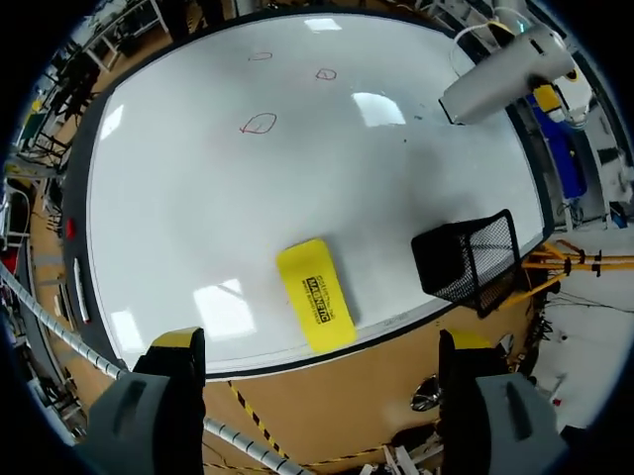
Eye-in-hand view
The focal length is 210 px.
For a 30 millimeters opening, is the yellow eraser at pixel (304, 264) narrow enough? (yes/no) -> no
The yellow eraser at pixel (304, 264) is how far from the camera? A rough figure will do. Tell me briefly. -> Maybe 188 millimeters.
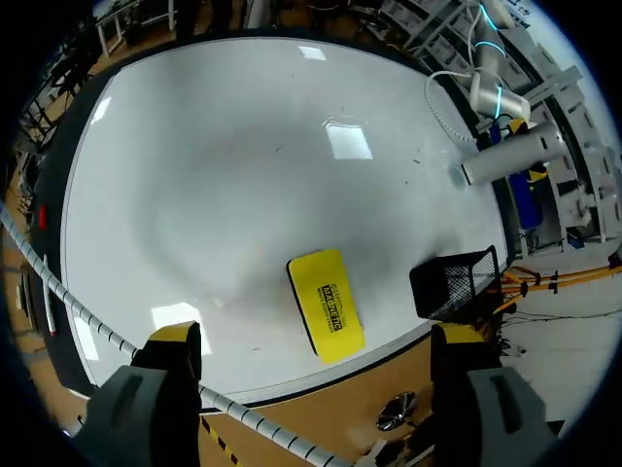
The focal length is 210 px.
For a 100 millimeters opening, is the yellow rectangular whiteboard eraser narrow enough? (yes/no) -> yes
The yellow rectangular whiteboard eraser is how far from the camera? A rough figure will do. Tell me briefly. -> Maybe 186 millimeters.
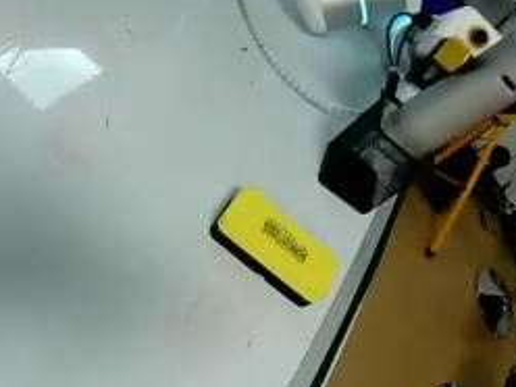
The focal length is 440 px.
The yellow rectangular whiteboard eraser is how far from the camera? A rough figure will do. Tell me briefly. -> Maybe 357 millimeters.
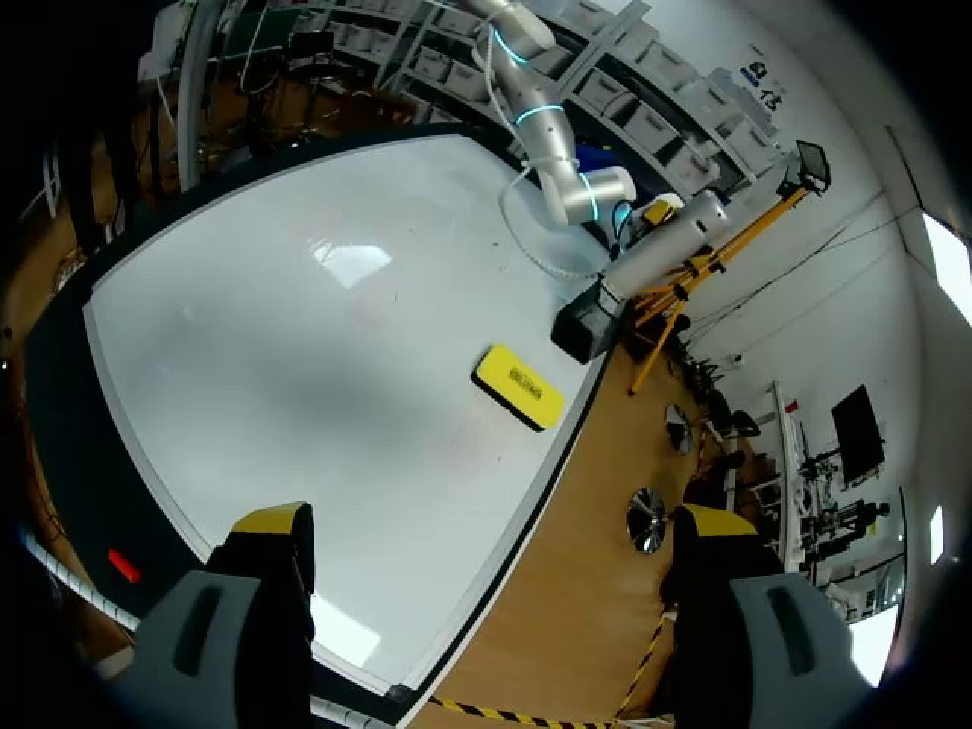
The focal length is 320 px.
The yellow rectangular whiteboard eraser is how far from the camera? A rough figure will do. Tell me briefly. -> Maybe 359 millimeters.
